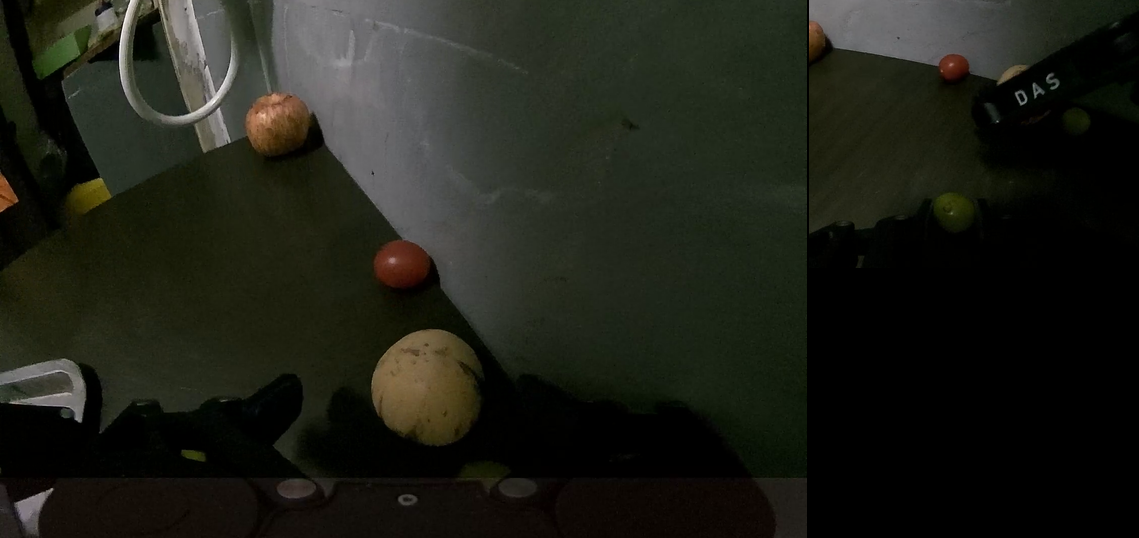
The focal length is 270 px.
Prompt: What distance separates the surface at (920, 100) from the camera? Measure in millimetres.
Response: 250 mm

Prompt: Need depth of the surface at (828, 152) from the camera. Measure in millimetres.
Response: 198 mm

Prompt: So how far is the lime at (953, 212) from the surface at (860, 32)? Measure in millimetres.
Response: 268 mm

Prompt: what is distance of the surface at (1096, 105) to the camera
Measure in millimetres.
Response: 256 mm

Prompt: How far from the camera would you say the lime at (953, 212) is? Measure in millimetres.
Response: 139 mm

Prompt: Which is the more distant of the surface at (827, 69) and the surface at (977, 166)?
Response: The surface at (827, 69)

